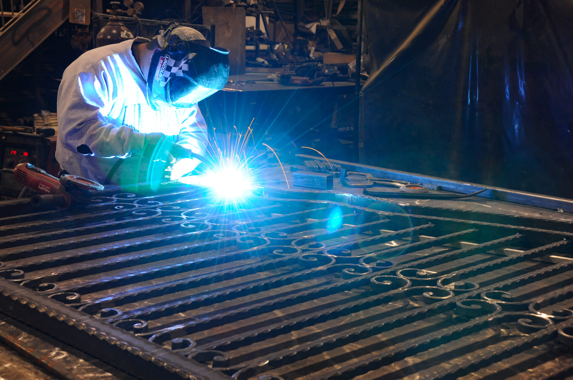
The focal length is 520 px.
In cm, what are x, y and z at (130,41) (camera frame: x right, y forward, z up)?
(-102, 338, 97)

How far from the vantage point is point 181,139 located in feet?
12.5

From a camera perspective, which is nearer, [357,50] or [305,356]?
[305,356]

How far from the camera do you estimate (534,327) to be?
1.30 metres

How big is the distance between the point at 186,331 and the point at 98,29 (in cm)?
686

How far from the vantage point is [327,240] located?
2115 millimetres

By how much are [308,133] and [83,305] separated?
25.3 feet

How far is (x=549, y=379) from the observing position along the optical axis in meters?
1.08

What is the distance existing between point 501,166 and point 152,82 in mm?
3764

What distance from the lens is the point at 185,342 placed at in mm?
1203

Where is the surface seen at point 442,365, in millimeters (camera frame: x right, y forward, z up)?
(351, 1161, -395)

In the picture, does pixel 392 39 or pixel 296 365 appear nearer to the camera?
pixel 296 365

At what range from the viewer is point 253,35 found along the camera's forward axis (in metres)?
12.2

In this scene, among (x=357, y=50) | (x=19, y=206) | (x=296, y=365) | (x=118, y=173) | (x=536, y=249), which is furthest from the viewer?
(x=357, y=50)

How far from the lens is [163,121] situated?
3.72 meters

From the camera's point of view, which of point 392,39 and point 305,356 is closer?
point 305,356

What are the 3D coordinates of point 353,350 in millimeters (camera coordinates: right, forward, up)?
(159, 1227, -382)

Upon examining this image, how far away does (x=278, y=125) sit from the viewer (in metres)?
8.24

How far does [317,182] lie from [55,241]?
4.61ft

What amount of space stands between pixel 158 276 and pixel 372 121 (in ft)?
15.8

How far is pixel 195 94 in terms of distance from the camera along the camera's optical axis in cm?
311

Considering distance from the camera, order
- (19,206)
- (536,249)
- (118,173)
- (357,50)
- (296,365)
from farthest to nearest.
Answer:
(357,50) → (118,173) → (19,206) → (536,249) → (296,365)

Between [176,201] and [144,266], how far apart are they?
840 mm
